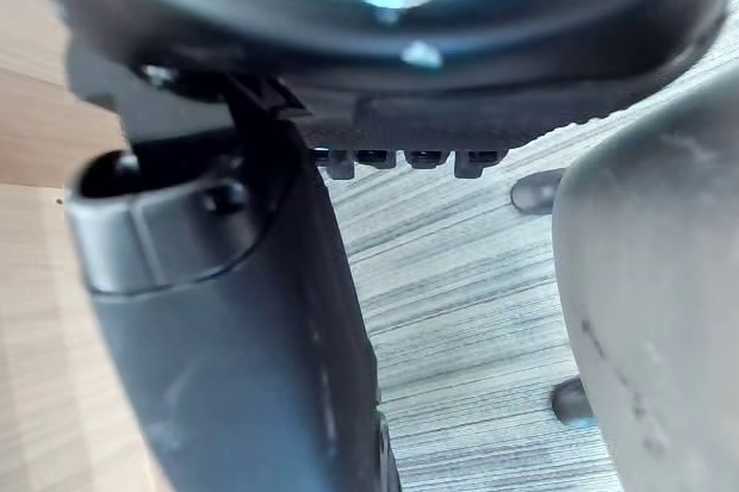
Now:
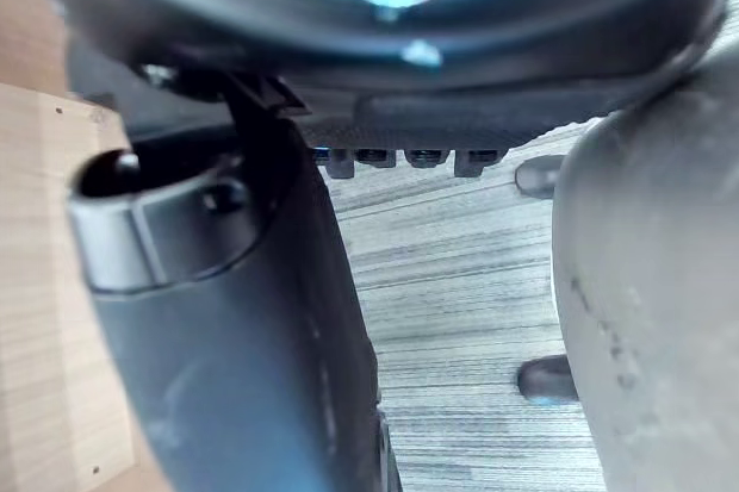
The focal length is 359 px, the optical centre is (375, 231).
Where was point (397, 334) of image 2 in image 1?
[419, 374]
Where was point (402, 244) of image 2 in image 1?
[410, 281]
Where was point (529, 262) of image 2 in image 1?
[543, 280]
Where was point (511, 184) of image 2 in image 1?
[509, 205]
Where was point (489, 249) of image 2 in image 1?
[498, 273]
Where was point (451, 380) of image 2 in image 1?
[483, 415]
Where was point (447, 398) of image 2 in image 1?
[483, 435]
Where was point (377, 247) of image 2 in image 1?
[386, 287]
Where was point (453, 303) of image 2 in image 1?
[472, 333]
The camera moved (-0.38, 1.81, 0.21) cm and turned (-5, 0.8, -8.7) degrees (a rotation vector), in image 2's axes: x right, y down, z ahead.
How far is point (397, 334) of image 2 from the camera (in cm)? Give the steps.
Match in image 1: (419, 374)
Lens distortion: small
Without the rotation = (419, 374) rotated by (5, -0.8, 8.7) degrees = (394, 343)
Parallax in y = 343 - 334 = 9 px, too small to triangulate
Depth by eye ≈ 68.9 cm
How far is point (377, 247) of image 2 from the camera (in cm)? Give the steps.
Match in image 1: (386, 287)
Lens distortion: small
Without the rotation = (386, 287) rotated by (5, -0.8, 8.7) degrees = (375, 256)
Parallax in y = 256 - 247 = 9 px, too small to triangulate
Depth by eye ≈ 70.5 cm
